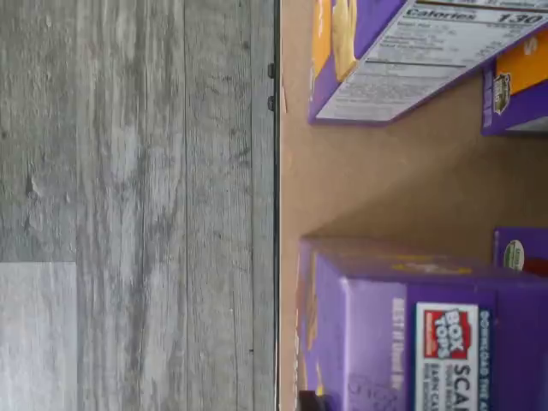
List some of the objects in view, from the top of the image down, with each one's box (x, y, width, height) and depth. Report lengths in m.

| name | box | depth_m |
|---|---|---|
| purple snack box | [308, 0, 240, 124] | 0.181 |
| purple snack box | [493, 227, 55, 50] | 0.276 |

